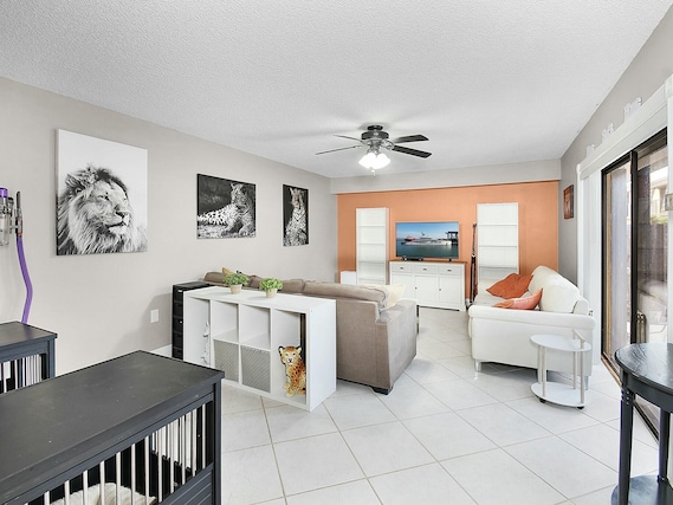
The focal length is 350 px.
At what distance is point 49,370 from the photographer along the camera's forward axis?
215cm

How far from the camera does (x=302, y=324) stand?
307cm

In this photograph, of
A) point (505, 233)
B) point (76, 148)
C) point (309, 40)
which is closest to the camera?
point (309, 40)

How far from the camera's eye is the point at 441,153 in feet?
16.4

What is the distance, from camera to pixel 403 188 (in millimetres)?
6565

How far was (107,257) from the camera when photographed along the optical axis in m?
3.27

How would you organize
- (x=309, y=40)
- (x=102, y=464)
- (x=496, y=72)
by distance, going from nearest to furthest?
1. (x=102, y=464)
2. (x=309, y=40)
3. (x=496, y=72)

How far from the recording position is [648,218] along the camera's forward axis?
252 centimetres

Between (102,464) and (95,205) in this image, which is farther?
(95,205)

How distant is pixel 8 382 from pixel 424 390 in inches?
115

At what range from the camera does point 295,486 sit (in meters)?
1.89

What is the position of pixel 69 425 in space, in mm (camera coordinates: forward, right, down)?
(919, -694, 448)

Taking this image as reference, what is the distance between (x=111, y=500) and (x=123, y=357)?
0.48m

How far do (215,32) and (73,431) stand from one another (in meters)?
2.05

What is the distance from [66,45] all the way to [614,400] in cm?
458

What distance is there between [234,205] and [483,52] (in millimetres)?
3426

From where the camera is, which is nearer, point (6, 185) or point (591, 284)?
point (6, 185)

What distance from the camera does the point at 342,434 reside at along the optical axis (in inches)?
93.1

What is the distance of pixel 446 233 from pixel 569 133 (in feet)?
8.87

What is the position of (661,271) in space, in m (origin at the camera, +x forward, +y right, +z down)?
(2.34, 2.14, 0.12)

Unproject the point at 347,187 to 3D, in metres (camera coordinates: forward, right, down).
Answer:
(7.00, 0.21, -1.28)

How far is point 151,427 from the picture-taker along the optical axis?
3.33ft

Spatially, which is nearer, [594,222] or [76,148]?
[76,148]
